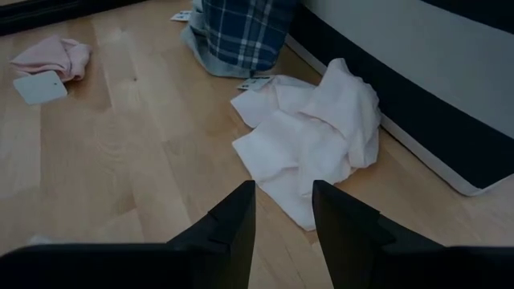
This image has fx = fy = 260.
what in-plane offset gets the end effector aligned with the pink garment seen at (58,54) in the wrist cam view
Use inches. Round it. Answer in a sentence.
In the plane normal to the approach direction, the tool must move to align with the pink garment seen at (58,54) by 12 inches left and 2 inches up.
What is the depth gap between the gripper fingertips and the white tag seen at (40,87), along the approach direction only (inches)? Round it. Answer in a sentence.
Only counting the approach direction, the white tag seen at (40,87) is forward of the fingertip plane by 10 inches.
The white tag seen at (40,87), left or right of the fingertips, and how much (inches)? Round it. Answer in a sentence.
Seen from the wrist camera, the white tag seen at (40,87) is offset from the fingertips by 12 inches left.
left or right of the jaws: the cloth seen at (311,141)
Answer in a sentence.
In this image, the cloth seen at (311,141) sits on the gripper's right.
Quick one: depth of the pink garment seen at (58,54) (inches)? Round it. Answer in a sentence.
In camera coordinates, the pink garment seen at (58,54) has a depth of 14 inches.
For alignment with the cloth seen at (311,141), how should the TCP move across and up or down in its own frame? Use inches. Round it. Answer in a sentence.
The in-plane displacement from the gripper axis to the cloth seen at (311,141) amounts to 1 inch right and 1 inch down.
